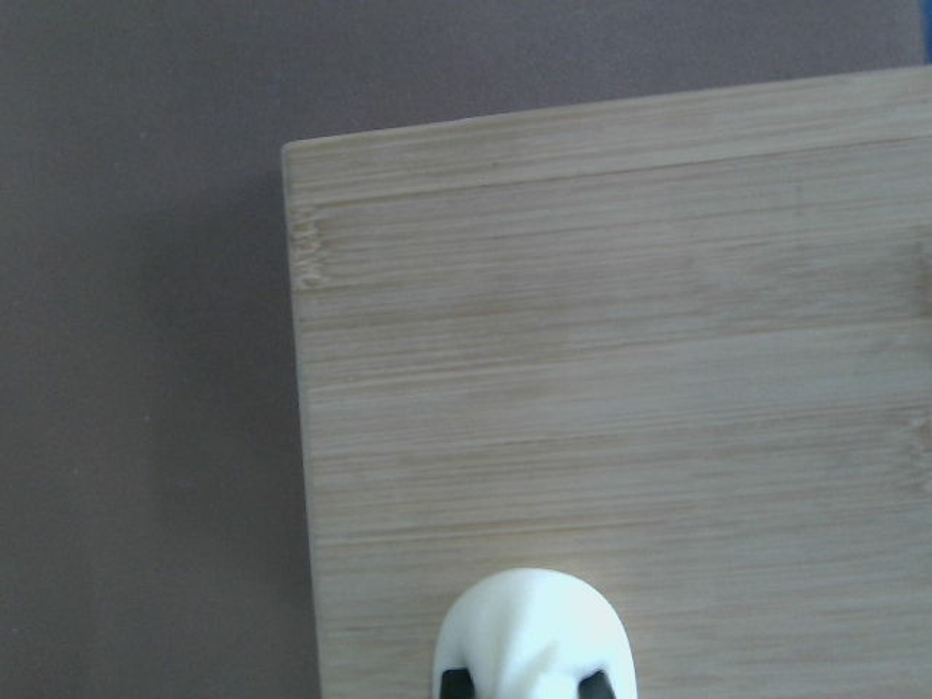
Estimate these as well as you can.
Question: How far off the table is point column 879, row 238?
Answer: 1.6 cm

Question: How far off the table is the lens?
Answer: 19.6 cm

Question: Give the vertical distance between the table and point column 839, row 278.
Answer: 1.6 cm

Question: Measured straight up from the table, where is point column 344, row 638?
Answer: 1.5 cm

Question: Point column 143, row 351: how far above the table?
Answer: 0.0 cm

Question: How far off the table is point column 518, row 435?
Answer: 1.6 cm

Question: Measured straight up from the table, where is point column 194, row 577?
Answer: 0.0 cm

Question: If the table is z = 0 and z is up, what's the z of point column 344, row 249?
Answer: 1.6 cm

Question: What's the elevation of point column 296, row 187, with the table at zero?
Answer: 1.6 cm

